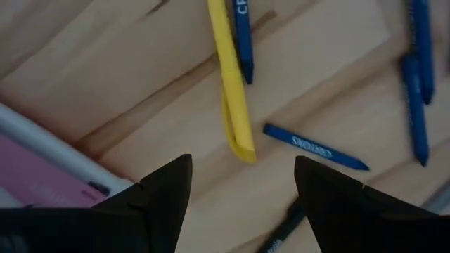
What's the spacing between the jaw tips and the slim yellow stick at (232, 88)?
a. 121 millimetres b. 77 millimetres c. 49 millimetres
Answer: c
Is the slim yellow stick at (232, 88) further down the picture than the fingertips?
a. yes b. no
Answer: b
